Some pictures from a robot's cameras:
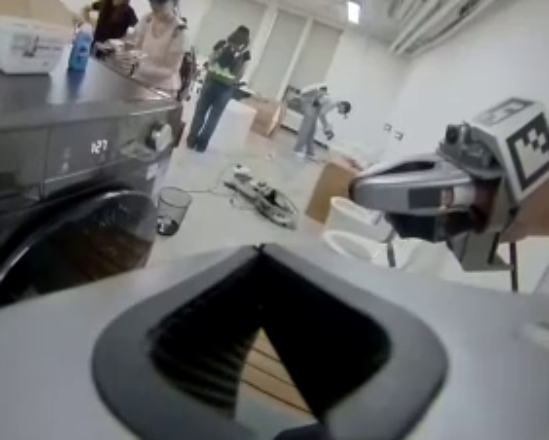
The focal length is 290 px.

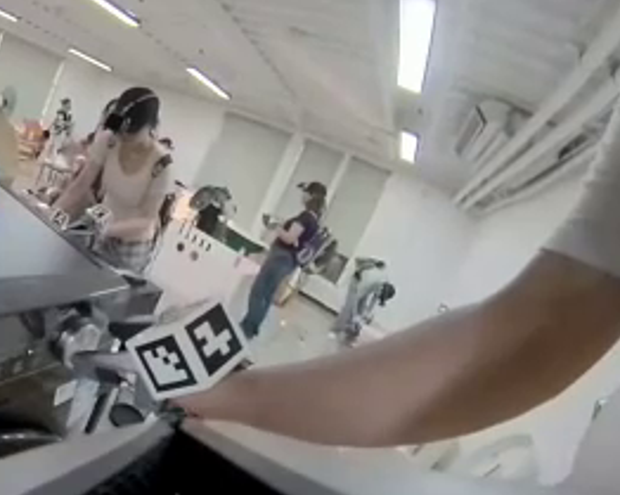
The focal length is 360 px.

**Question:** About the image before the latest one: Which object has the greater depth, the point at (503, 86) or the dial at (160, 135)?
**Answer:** The point at (503, 86)

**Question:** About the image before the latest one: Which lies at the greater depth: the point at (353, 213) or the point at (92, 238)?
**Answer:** The point at (353, 213)

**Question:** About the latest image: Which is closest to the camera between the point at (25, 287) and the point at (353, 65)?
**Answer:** The point at (25, 287)

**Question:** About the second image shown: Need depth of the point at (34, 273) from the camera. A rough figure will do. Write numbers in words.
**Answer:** Three hundred forty-two millimetres

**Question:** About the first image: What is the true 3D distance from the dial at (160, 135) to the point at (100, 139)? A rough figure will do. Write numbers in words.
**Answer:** One hundred sixty-seven millimetres

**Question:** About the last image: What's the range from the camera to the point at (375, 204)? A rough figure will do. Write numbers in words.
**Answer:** Four thousand seven hundred eighty-eight millimetres

